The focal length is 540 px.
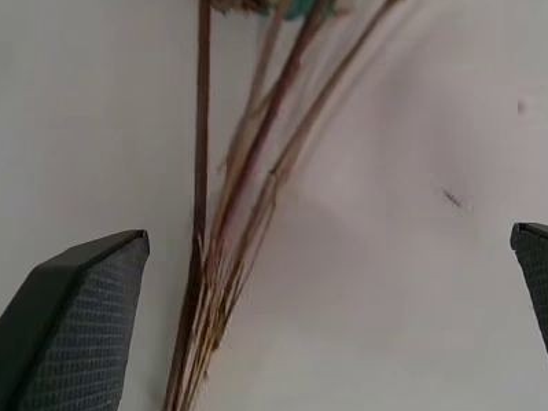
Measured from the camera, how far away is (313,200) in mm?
131

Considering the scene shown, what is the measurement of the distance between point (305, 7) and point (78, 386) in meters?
0.099

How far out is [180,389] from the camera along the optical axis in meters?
0.117

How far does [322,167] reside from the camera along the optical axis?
13.2 cm

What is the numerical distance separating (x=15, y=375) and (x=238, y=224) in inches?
2.81

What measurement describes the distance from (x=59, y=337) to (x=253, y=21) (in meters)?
0.089

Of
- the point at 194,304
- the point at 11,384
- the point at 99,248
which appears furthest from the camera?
the point at 194,304

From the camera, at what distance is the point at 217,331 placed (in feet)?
0.393

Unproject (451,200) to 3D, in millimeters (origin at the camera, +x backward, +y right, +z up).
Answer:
(-134, 45, 1)

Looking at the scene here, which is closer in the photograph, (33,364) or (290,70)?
(33,364)

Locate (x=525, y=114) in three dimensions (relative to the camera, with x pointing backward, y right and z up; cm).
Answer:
(-13.7, 6.5, 2.4)

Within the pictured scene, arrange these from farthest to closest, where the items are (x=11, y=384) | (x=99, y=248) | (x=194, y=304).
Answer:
(x=194, y=304), (x=99, y=248), (x=11, y=384)

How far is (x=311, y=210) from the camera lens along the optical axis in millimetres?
131

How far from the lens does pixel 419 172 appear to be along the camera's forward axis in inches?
5.30

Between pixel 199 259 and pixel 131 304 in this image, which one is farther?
pixel 199 259

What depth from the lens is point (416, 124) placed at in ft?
0.443

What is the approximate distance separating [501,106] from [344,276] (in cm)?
6.0

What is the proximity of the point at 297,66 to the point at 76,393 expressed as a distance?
8.9cm

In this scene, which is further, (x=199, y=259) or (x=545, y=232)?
(x=199, y=259)

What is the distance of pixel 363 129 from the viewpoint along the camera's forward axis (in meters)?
0.133

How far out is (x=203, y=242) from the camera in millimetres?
125

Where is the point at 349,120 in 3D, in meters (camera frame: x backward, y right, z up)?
(-0.133, 0.019, 0.021)

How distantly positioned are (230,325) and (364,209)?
1.67 inches
